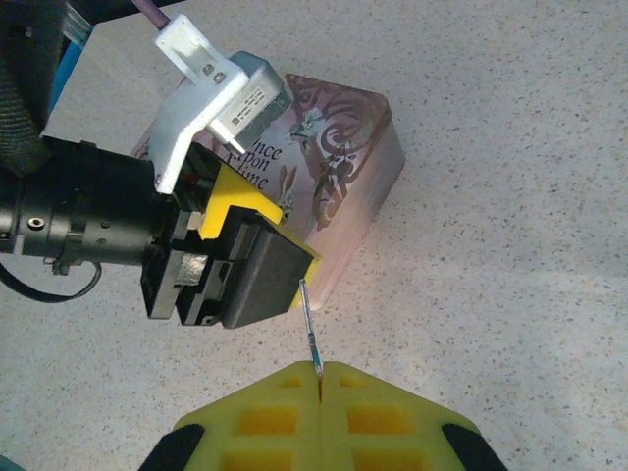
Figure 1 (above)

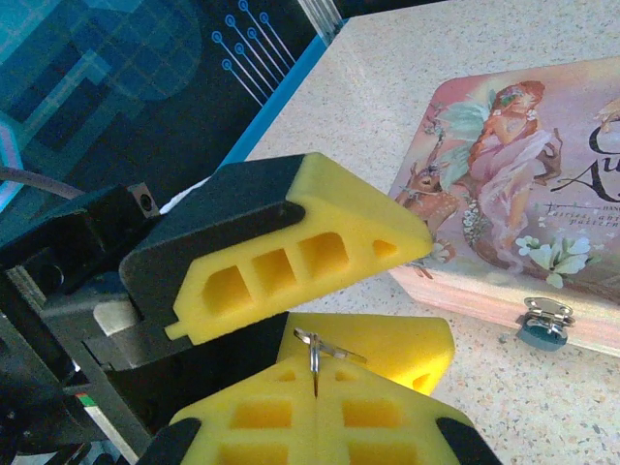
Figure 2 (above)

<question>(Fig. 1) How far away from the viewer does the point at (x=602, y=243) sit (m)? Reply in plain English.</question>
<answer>Around 0.280 m.</answer>
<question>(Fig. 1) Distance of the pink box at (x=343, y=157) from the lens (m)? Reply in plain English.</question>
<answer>Close to 0.293 m.</answer>
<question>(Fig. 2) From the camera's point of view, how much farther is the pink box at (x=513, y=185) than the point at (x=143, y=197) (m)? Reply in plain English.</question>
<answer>0.116 m.</answer>
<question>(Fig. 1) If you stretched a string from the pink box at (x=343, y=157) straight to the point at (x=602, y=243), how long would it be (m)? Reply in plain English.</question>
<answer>About 0.202 m apart.</answer>
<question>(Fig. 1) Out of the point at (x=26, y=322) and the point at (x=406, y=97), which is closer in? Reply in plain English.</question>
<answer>The closer one is the point at (x=406, y=97).</answer>
